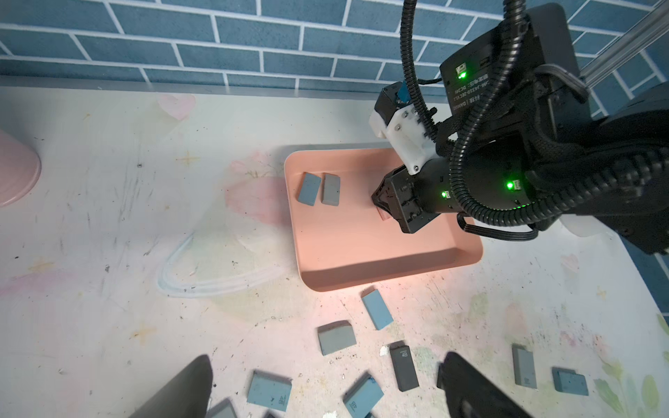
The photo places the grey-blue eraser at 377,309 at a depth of 31.4 cm.
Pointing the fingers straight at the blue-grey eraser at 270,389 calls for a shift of 6.2 cm to the left and 18.3 cm down.
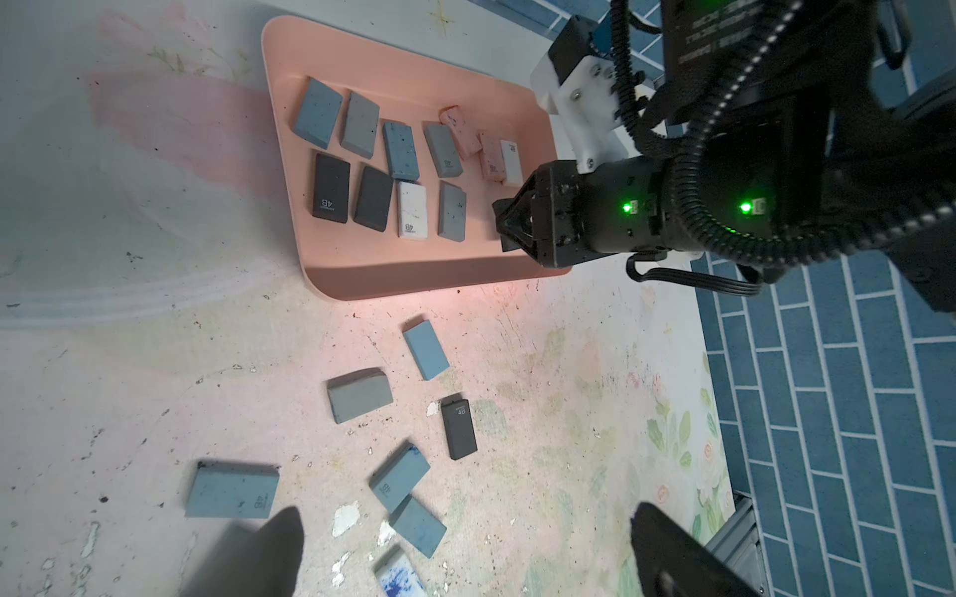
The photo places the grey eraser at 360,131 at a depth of 27.8 cm.
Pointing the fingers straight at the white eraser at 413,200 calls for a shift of 4.7 cm to the left and 4.3 cm up.
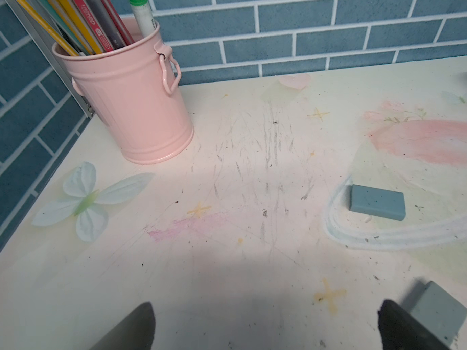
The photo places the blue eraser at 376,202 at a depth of 21.1 cm.
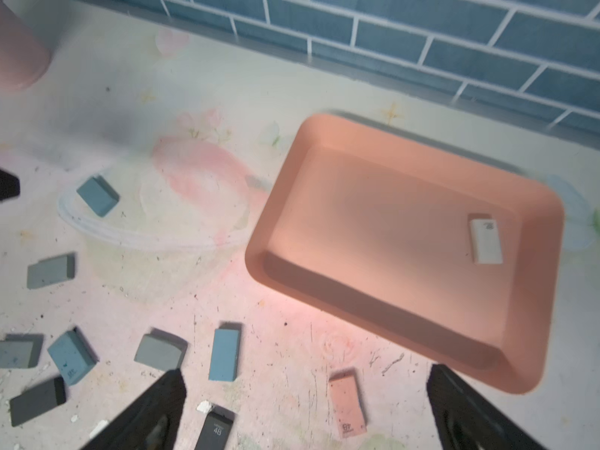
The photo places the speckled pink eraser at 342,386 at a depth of 24.0 cm.
